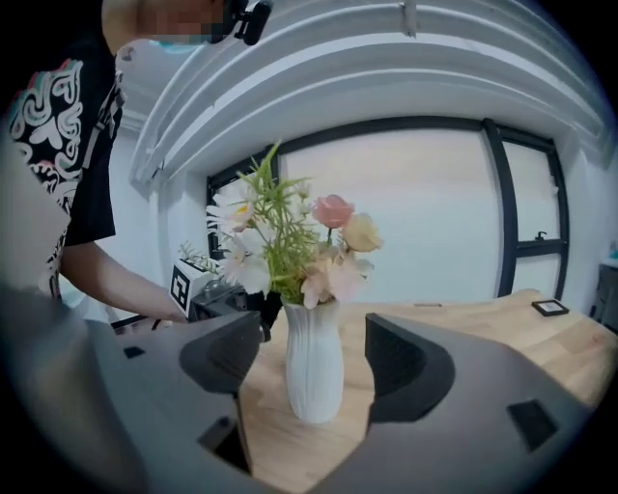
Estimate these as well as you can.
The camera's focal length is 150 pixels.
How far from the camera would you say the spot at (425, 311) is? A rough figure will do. 442 mm
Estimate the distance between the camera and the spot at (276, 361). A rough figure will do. 313 mm
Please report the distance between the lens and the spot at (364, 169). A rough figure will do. 873 mm
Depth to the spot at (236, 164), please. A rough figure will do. 1226 mm
